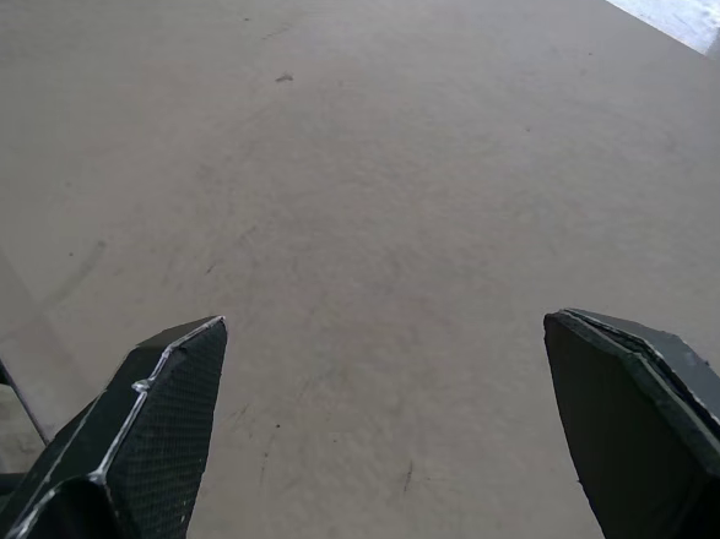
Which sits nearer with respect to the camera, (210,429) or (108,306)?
(210,429)

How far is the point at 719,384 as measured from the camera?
6.6 centimetres

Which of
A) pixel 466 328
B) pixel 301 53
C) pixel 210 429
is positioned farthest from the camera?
pixel 301 53

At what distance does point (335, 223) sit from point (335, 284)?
0.093 ft

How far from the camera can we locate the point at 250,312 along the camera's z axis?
186 millimetres

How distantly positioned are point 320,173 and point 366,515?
13.8 centimetres

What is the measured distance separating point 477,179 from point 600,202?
51 millimetres

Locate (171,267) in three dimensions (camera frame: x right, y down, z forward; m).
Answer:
(-0.077, -0.001, 0.197)

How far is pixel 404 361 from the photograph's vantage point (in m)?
0.175

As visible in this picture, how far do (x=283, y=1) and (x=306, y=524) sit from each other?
25.9 centimetres

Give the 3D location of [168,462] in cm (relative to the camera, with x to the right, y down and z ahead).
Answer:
(-2.8, 2.9, 7.0)

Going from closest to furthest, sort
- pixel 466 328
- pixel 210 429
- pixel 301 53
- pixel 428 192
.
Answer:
pixel 210 429
pixel 466 328
pixel 428 192
pixel 301 53

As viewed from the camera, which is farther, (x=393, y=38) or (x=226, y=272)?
(x=393, y=38)

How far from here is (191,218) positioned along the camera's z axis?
207 mm

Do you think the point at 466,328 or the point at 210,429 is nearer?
the point at 210,429

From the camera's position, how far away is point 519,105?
23.0 centimetres

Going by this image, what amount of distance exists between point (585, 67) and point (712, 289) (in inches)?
4.82

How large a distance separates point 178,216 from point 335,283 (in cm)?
7.6

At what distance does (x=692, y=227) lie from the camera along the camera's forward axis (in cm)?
19.7

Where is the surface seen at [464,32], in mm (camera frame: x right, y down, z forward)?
(54, -124, 254)

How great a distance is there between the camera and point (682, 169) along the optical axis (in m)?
0.210

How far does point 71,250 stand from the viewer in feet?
0.661

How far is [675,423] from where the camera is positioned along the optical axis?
63 millimetres
